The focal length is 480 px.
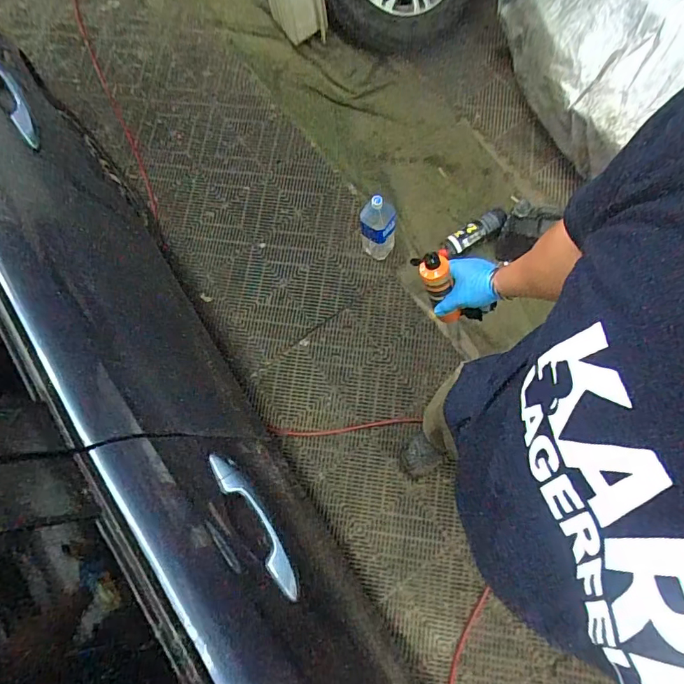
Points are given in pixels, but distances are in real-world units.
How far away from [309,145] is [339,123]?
15.2 centimetres

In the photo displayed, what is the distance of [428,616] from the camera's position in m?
1.423

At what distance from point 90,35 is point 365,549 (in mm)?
2267

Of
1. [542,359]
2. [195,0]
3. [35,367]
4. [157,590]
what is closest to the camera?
[542,359]

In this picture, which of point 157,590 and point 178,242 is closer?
point 157,590

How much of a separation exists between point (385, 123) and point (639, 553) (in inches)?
77.49

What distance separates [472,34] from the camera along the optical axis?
6.395 feet

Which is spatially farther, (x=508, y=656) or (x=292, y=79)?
(x=292, y=79)

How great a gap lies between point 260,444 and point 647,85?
1.478 metres

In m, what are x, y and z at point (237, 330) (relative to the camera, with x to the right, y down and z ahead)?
(-0.369, -0.041, 1.680)

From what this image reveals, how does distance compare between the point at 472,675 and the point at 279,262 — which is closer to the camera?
the point at 472,675

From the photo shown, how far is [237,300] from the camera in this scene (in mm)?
1722

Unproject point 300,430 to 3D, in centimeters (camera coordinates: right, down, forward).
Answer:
(-13.5, 29.2, 157.0)

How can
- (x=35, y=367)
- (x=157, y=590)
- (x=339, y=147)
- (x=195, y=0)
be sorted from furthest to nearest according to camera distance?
(x=195, y=0) → (x=339, y=147) → (x=35, y=367) → (x=157, y=590)

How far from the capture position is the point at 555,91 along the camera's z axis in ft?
4.865

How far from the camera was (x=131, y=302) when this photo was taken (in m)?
1.601

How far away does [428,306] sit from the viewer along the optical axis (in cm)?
166.4

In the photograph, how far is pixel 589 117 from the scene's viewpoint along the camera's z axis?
51.95 inches

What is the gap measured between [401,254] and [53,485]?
4.527ft

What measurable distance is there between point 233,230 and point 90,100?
0.918 metres

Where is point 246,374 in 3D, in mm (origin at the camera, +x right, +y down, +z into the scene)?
(-326, 112, 1631)

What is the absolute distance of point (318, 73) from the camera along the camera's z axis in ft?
6.117

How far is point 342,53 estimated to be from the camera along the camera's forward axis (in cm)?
183.6
